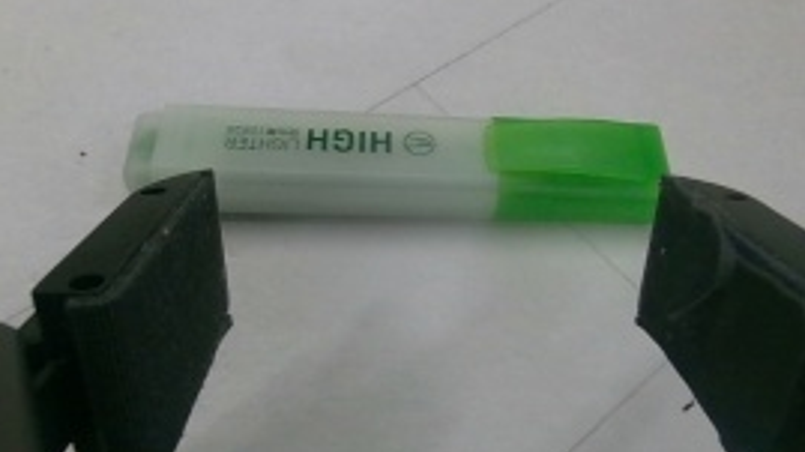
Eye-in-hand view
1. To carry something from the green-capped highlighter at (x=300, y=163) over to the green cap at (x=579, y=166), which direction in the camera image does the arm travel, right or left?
right
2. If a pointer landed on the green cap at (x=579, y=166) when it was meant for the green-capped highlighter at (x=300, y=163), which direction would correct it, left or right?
left
